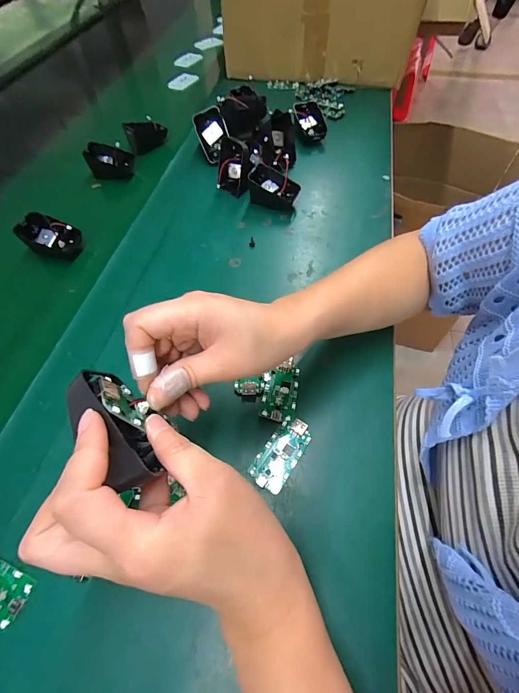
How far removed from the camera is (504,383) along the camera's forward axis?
20.5 cm

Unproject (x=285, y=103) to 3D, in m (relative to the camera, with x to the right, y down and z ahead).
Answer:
(0.052, -0.493, 0.672)

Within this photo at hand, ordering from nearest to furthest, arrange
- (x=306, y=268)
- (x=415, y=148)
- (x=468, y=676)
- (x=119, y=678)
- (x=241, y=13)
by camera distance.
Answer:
(x=119, y=678) < (x=468, y=676) < (x=306, y=268) < (x=241, y=13) < (x=415, y=148)

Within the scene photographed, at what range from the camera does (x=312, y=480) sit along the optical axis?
280 mm

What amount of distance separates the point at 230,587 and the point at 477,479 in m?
0.18

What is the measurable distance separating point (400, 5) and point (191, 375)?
0.76m

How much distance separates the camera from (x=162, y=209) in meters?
0.46

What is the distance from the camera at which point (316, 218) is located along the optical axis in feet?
1.51

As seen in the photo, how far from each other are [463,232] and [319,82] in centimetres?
59.6

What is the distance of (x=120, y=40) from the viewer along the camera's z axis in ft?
4.12

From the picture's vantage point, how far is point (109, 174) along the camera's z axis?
0.52 meters

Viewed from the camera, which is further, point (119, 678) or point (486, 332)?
point (486, 332)

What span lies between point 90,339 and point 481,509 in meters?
0.37

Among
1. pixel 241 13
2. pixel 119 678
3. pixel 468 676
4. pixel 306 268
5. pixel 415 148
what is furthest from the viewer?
pixel 415 148

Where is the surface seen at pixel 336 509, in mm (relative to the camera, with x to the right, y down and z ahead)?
(62, 132, 270)

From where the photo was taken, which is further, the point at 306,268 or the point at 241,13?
the point at 241,13

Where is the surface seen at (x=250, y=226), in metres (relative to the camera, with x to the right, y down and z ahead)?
(-0.012, -0.162, 0.448)

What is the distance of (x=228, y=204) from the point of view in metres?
0.48

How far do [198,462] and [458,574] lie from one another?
0.17 meters

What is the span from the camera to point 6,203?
70.2 centimetres

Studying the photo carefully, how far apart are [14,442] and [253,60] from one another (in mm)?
943

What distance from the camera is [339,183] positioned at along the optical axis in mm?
508
